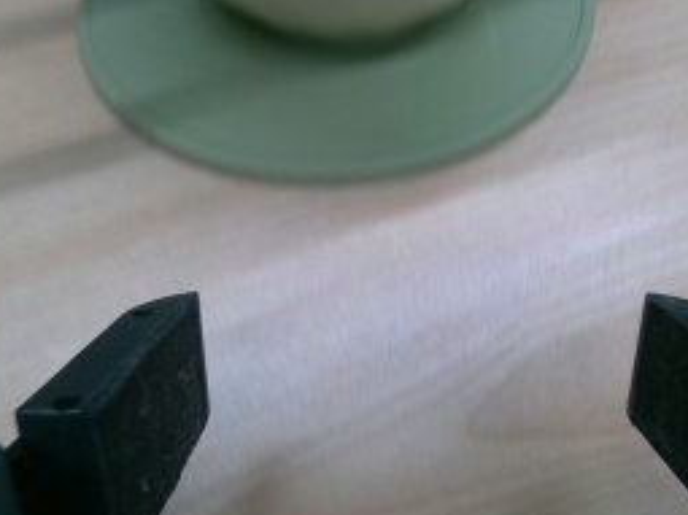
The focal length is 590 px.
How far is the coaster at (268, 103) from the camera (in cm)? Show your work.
True span ~ 13.7 cm
Edge pixels: (90, 76), (570, 76)
Apparent span = 570 - 90 = 480 px
Depth = focal length * true span / apparent span = 590 * 13.7 / 480 = 16.8 cm
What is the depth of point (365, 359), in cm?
12.8
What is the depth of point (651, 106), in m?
0.161
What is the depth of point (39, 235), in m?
0.146
